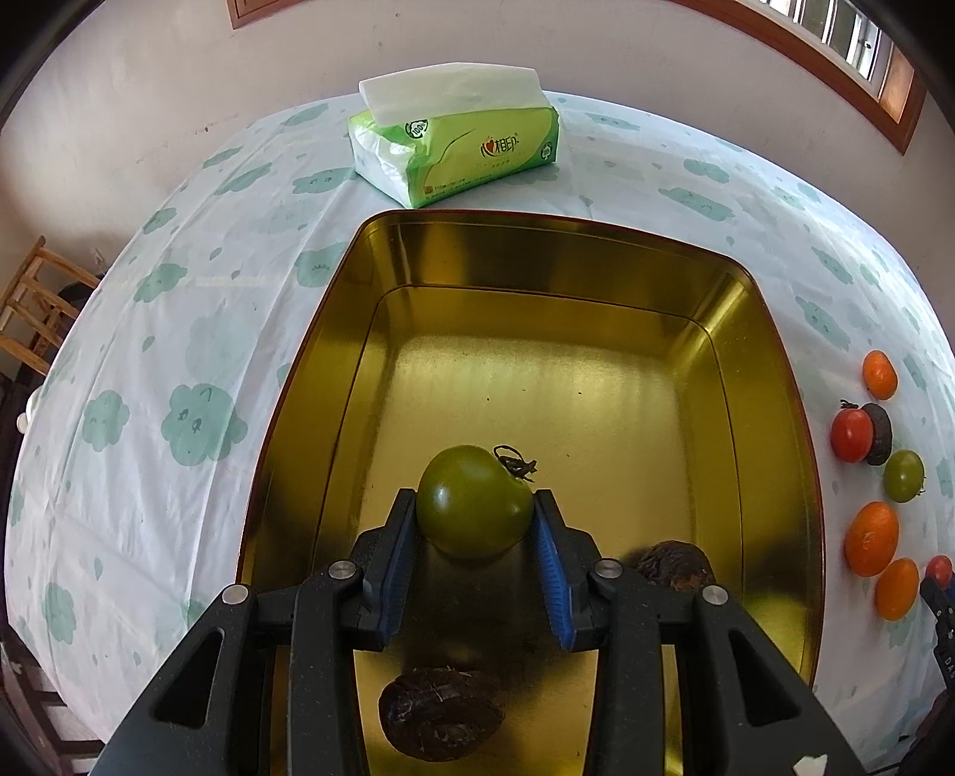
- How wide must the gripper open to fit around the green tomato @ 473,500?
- Around 3.5 cm
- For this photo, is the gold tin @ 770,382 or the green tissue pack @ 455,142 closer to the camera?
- The gold tin
